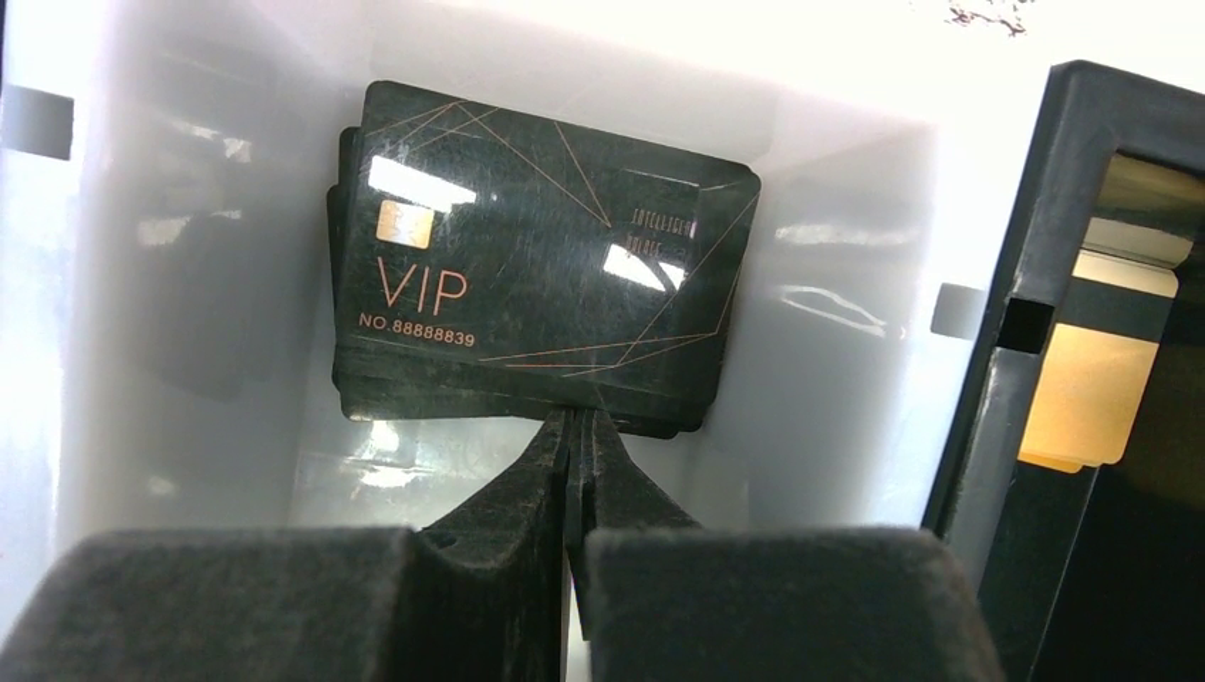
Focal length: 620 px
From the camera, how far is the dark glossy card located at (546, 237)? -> 138 mm
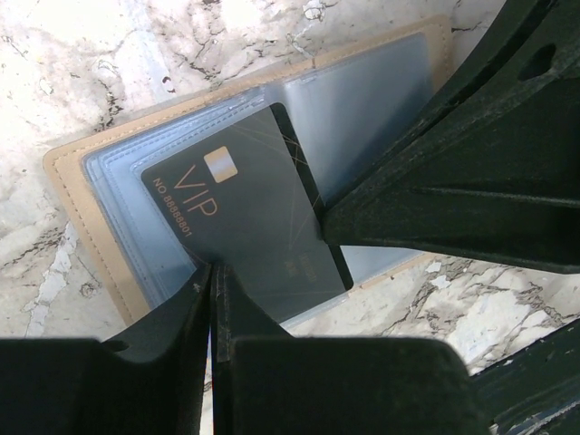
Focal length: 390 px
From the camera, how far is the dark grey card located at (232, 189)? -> 145 mm
